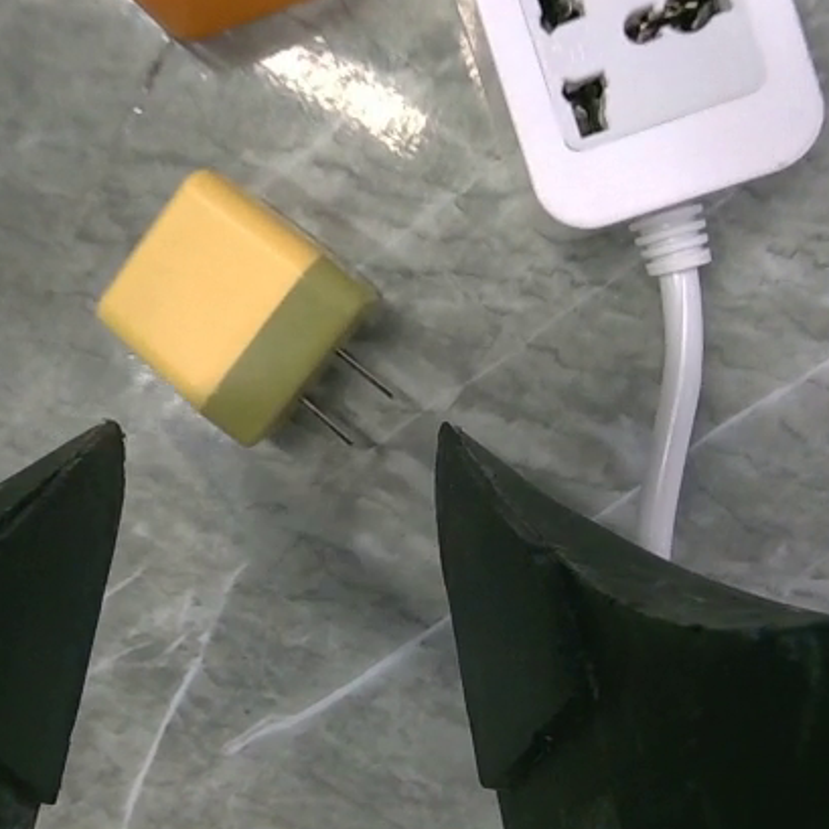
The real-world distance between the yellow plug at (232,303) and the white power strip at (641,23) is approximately 9 centimeters.
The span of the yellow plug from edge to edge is 4 centimeters.
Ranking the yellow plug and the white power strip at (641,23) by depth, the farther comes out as the yellow plug.
